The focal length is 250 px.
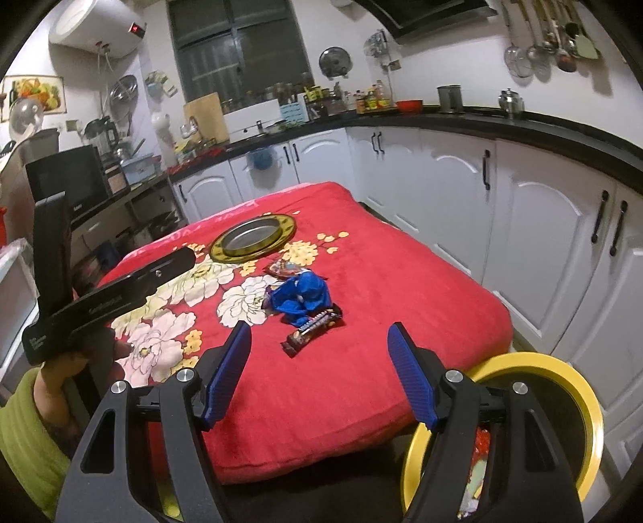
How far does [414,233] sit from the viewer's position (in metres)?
1.228

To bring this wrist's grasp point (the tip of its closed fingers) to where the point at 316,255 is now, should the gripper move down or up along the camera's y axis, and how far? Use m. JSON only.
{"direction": "up", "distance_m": 0.051}

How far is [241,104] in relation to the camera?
1772 millimetres

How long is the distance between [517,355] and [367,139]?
1390mm

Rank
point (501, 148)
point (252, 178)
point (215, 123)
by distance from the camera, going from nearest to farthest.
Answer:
point (501, 148) → point (252, 178) → point (215, 123)

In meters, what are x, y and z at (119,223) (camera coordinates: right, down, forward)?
(-1.310, -0.266, 1.205)

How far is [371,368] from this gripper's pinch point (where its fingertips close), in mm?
127

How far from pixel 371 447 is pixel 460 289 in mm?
216

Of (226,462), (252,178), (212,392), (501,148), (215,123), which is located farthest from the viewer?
(215,123)

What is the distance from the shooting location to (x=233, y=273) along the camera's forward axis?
411mm

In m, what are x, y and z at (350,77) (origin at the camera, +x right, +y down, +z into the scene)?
(0.276, -1.693, 1.761)

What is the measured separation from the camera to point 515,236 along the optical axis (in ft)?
1.863

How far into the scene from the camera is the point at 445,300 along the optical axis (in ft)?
0.881

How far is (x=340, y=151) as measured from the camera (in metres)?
1.599

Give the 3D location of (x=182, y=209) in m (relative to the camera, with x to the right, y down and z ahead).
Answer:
(-0.953, -0.380, 1.499)

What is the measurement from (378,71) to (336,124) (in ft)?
2.696

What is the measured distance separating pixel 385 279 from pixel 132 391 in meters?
0.309

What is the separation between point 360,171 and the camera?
161.3cm

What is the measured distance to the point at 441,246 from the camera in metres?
1.010

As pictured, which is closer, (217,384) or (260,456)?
(217,384)

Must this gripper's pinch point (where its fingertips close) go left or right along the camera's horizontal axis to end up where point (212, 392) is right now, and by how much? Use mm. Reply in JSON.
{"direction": "left", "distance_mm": 38}

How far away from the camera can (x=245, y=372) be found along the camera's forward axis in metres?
0.247

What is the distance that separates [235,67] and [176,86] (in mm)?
570

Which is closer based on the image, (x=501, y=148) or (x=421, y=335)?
(x=421, y=335)

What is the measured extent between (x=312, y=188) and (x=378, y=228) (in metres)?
0.305

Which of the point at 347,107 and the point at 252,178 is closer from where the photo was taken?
the point at 252,178

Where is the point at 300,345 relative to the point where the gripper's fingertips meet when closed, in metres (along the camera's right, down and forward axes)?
(-0.022, 0.053, 0.131)
